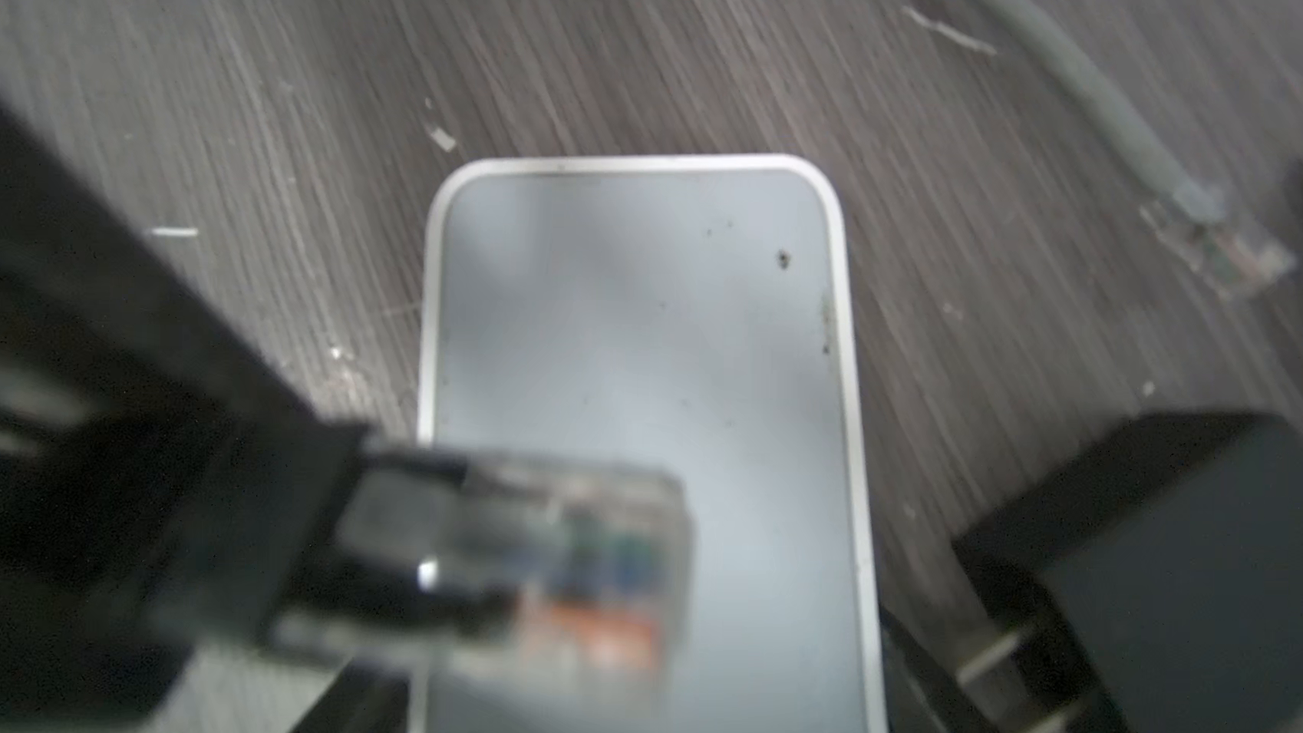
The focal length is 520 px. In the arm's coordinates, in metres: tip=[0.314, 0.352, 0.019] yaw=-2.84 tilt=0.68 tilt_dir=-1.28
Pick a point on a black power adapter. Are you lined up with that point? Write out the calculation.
Black power adapter: pixel (1192, 572)
Going straight down, the gripper lands at: (661, 611)
Gap right in the picture ~ 0.079 m
Gap up in the picture ~ 0.012 m
Picture right, in the arm's axes = (cos(yaw), sin(yaw)) = (cos(-2.84), sin(-2.84)) = (-0.955, -0.297)
Picture up, in the arm's axes = (-sin(yaw), cos(yaw)) = (0.297, -0.955)
Move = gap right * picture right + gap up * picture up = 0.079 * (-0.955, -0.297) + 0.012 * (0.297, -0.955) = (-0.072, -0.035) m
New position = tip + move = (0.314, 0.352) + (-0.072, -0.035) = (0.242, 0.317) m
Length of the move = sqrt((-0.072)**2 + (-0.035)**2) = 0.080 m
Lined up (within 0.02 m)? 0.080 >= 0.02, so no
